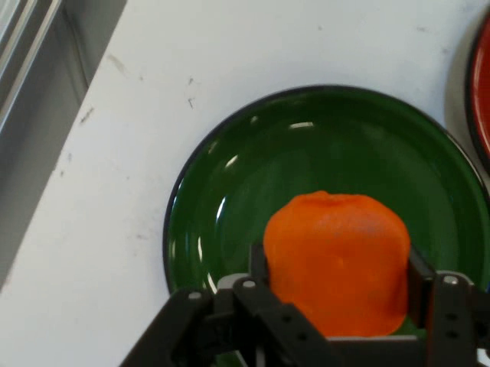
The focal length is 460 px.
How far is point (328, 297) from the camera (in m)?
0.16
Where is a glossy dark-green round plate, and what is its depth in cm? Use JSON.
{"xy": [230, 191], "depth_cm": 35.5}
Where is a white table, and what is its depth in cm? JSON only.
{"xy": [153, 92], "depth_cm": 39.8}
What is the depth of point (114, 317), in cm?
37.0
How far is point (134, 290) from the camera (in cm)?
37.0
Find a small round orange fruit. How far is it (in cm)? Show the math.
Pixel: (337, 259)
Endpoints: (267, 264), (407, 264)
Size in the image = 407 − 267 = 140 px
Actual size ≈ 4.9 cm
Depth = focal length × actual size / size in the image = 460 × 4.9 / 140 = 16.1 cm
